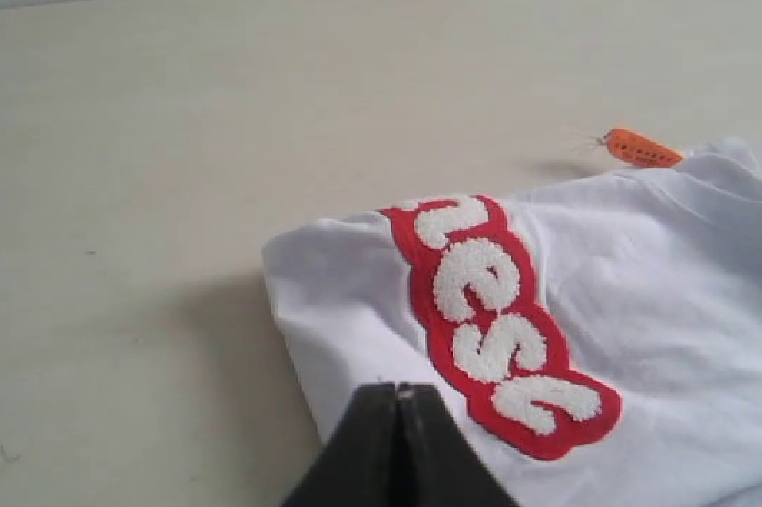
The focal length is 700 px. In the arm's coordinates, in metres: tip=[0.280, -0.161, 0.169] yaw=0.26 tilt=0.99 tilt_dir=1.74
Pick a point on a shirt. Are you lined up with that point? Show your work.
Shirt: at (653, 324)
Spot straight below the gripper: below the image
Error right in the image ≈ 0.151 m
Error up in the image ≈ 0.131 m
Image right, in the arm's axes = (cos(yaw), sin(yaw)) = (cos(0.26), sin(0.26)) = (0.966, 0.257)
Image up, in the arm's axes = (-sin(yaw), cos(yaw)) = (-0.257, 0.966)
Move = error right × image right + error up × image up = 0.151 × (0.966, 0.257) + 0.131 × (-0.257, 0.966) = (0.112, 0.165) m
Target = tip + move = (0.280, -0.161) + (0.112, 0.165) = (0.392, 0.004) m
Length of the move = √(0.112² + 0.165²) = 0.199 m
Lined up (within 0.02 m)? 0.199 ≥ 0.02, so no
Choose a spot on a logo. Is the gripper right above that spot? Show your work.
Logo: at (499, 320)
Spot straight below the gripper: below the image
Error right in the image ≈ 0.073 m
Error up in the image ≈ 0.128 m
Image right, in the arm's axes = (cos(yaw), sin(yaw)) = (cos(0.26), sin(0.26)) = (0.966, 0.257)
Image up, in the arm's axes = (-sin(yaw), cos(yaw)) = (-0.257, 0.966)
Move = error right × image right + error up × image up = 0.073 × (0.966, 0.257) + 0.128 × (-0.257, 0.966) = (0.038, 0.142) m
Target = tip + move = (0.280, -0.161) + (0.038, 0.142) = (0.318, -0.019) m
Length of the move = √(0.038² + 0.142²) = 0.147 m
Lined up (within 0.02 m)? 0.147 ≥ 0.02, so no
